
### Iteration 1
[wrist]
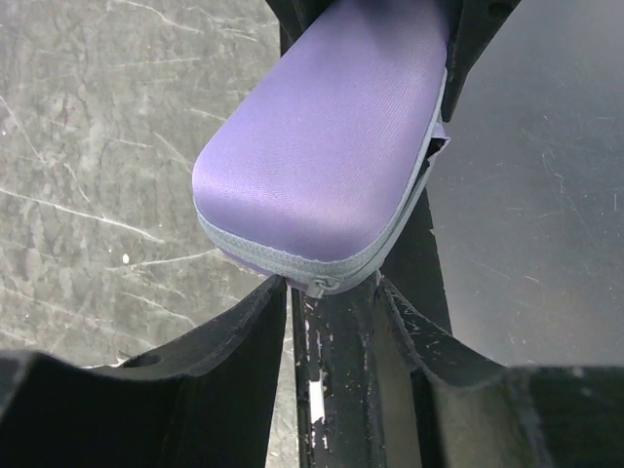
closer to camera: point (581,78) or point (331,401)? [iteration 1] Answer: Point (331,401)
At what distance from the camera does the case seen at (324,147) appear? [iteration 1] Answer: 129 mm

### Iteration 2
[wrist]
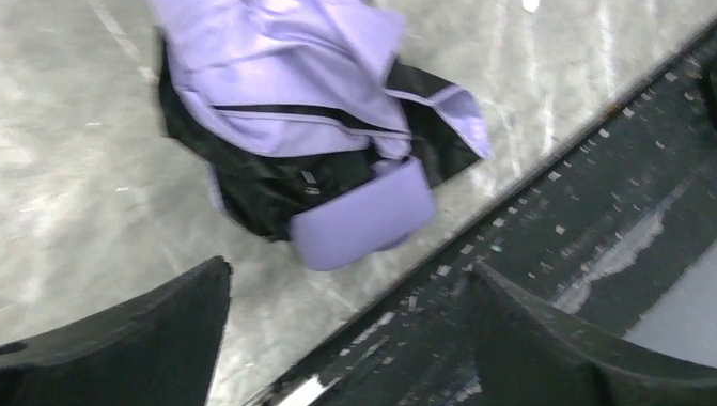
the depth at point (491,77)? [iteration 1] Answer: 415 mm
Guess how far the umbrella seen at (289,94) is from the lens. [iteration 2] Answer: 138 mm

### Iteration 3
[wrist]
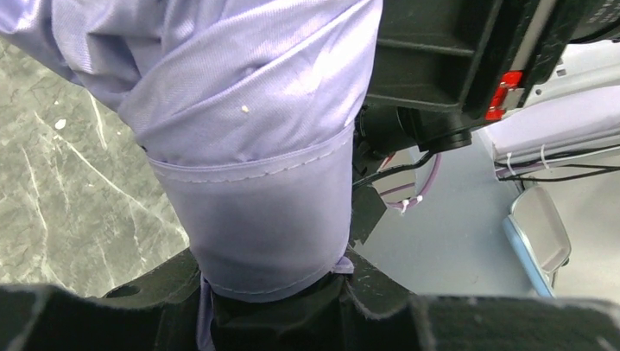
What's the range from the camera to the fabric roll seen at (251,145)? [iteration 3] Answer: 62 mm

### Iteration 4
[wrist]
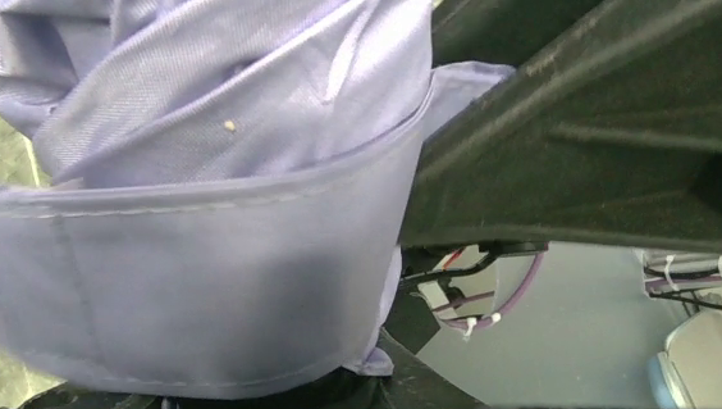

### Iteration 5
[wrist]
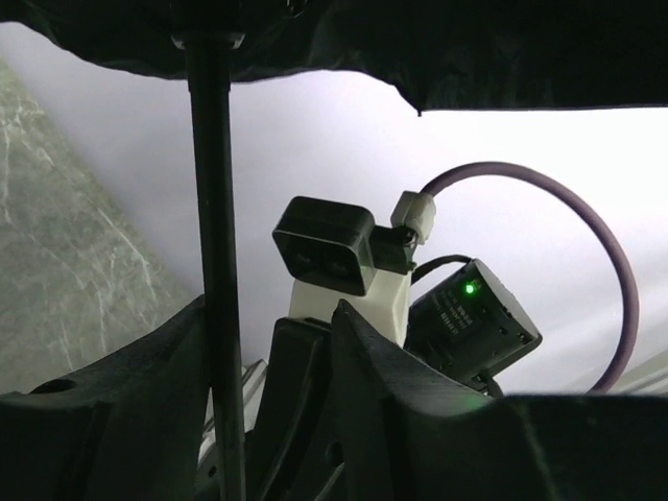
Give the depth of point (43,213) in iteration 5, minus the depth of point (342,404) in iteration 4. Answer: 427 mm
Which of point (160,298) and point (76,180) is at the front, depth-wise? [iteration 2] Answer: Point (160,298)

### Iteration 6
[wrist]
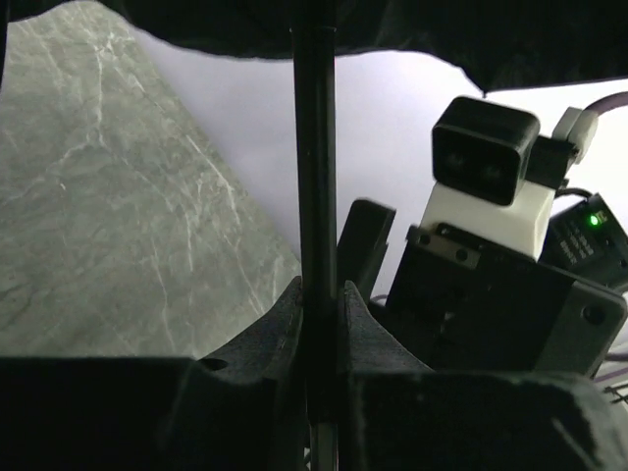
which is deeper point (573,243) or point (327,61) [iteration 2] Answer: Point (573,243)
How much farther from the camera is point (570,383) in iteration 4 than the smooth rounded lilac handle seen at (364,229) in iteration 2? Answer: 398 mm
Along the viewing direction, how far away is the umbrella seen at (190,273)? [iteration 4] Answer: 64 mm
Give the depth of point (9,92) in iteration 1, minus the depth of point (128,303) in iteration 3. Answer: 353 mm
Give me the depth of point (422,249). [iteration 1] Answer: 352 mm
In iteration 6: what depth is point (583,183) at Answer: 535 mm
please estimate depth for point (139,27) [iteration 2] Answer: 177 mm
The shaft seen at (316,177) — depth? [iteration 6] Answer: 98 mm
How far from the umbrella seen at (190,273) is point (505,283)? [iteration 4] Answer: 496 mm
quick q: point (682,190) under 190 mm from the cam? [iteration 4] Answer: Yes
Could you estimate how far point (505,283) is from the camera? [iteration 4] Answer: 531 mm
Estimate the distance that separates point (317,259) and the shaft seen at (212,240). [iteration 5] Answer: 95 mm
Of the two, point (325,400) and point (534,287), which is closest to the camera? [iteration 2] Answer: Point (325,400)
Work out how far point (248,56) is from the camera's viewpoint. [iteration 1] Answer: 429 mm
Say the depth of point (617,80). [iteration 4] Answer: 95 mm
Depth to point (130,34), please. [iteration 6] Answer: 661 mm
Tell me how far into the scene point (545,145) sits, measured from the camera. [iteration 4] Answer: 99 mm
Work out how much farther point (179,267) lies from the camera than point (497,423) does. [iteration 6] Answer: 469 mm
